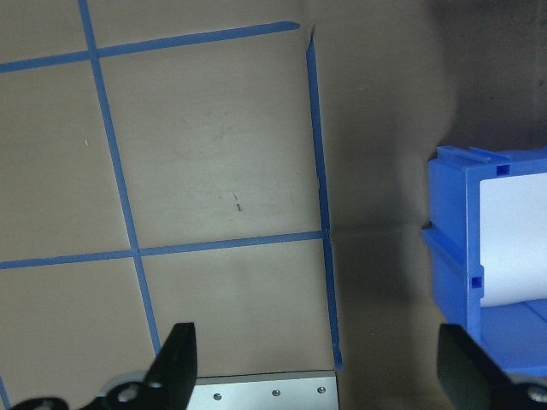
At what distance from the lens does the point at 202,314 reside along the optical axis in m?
0.51

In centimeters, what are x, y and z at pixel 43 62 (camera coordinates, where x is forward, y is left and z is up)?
(44.5, 26.4, 16.1)

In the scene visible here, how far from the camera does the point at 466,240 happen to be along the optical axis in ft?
1.10

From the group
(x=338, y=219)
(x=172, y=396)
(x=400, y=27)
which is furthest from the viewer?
(x=338, y=219)

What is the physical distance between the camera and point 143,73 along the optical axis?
44.2 cm

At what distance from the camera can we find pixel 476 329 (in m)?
0.35

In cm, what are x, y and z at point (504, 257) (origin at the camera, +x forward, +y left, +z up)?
(44.6, -25.7, -5.9)

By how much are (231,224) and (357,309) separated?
192 mm

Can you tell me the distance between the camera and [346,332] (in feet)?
1.66

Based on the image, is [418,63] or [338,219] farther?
[338,219]

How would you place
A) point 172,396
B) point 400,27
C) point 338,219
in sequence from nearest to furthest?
point 172,396, point 400,27, point 338,219

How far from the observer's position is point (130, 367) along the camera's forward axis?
54.0 cm

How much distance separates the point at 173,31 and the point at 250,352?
15.83 inches

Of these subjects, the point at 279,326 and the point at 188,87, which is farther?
the point at 279,326

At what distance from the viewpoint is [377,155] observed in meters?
0.45

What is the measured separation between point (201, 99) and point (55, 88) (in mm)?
169

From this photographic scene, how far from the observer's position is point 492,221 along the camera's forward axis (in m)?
0.44

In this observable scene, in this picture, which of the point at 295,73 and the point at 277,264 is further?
the point at 277,264

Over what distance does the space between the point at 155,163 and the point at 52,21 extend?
18.7cm

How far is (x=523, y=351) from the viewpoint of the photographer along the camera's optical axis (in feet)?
1.23

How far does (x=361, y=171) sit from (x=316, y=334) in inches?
8.57

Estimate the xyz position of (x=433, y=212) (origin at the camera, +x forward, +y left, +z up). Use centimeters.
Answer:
(44.3, -17.5, -0.8)

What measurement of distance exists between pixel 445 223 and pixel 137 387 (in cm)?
36.6
